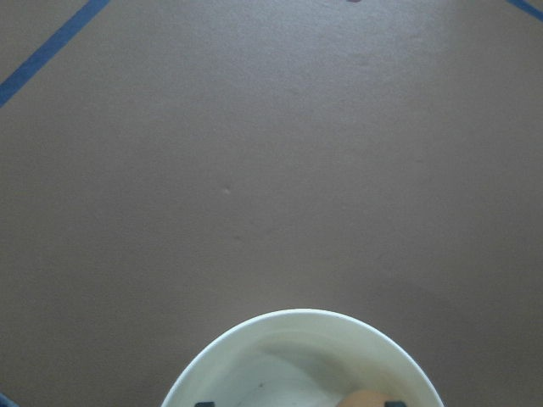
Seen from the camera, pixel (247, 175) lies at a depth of 9in.
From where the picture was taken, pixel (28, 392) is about 7in away.
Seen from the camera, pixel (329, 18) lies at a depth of 11in.
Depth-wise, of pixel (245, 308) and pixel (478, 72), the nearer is pixel (245, 308).
